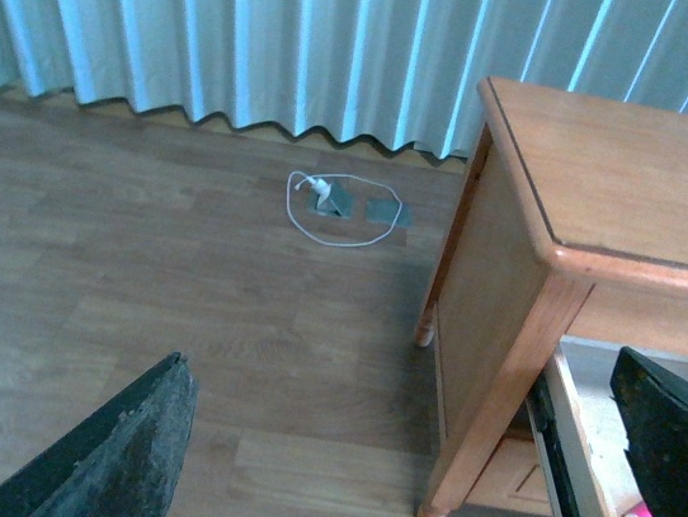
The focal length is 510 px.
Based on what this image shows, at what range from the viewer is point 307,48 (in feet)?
4.96

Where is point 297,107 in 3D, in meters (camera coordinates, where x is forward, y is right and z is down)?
(1.608, -0.146, -0.475)

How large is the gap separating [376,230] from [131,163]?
0.71m

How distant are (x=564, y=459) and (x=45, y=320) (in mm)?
893

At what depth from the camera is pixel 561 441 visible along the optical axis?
1.374 ft

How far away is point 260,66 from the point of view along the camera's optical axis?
1566 millimetres

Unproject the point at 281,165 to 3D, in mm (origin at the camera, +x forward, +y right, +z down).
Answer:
(1546, -190, -280)

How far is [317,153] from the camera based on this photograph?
1654 millimetres

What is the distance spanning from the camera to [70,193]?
125.9cm

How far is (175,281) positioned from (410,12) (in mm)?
990

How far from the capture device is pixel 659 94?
1.42 meters

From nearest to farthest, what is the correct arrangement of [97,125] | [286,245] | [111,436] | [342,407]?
[111,436], [342,407], [286,245], [97,125]

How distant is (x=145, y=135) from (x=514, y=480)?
1.44 metres

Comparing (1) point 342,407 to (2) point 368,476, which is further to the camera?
(1) point 342,407

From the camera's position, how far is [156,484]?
0.08 m

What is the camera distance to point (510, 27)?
1.44 m

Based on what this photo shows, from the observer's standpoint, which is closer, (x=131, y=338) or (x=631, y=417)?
(x=631, y=417)

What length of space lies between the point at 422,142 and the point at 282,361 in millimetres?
1075

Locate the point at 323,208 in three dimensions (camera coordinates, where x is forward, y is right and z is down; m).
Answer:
(1.374, -0.056, -0.133)

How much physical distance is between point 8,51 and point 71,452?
6.384 ft

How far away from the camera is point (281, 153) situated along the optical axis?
1611 mm

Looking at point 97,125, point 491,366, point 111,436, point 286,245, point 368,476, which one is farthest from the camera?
point 97,125

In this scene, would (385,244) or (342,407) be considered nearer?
(342,407)
